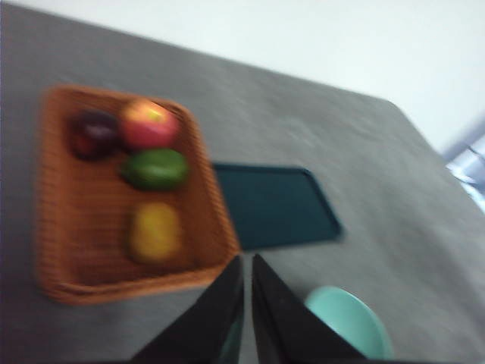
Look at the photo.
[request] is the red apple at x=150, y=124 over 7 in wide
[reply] no
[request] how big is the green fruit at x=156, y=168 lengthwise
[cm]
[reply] About 8.2 cm.
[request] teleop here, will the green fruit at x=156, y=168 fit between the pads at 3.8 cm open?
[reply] no
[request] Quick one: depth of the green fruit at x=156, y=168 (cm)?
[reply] Looks like 42.8 cm.
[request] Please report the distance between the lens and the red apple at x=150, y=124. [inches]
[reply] It's 17.5 in away.
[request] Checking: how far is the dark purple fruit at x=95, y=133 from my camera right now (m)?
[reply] Approximately 0.413 m.
